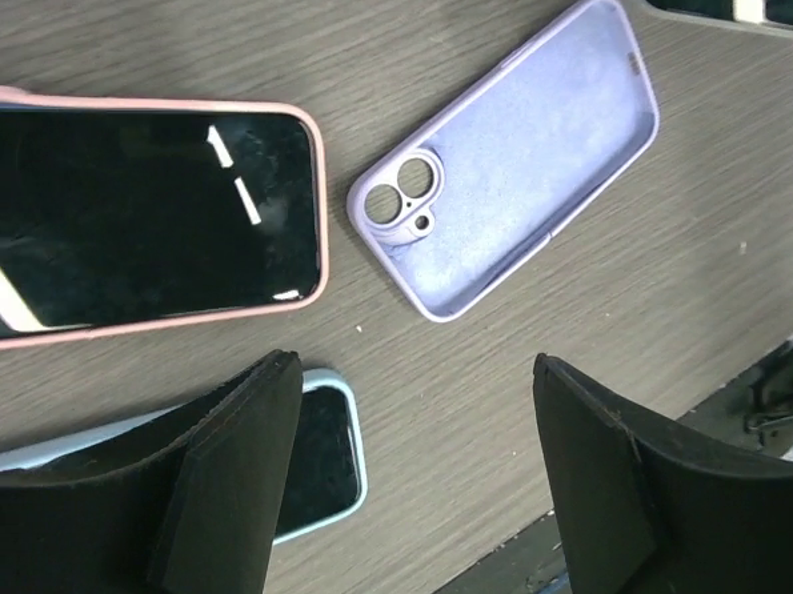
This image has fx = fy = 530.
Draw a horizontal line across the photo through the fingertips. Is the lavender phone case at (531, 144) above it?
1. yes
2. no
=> 1. yes
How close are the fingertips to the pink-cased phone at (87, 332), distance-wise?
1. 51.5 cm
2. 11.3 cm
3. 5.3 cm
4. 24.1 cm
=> 2. 11.3 cm
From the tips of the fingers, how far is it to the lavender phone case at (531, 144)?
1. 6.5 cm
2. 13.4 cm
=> 2. 13.4 cm
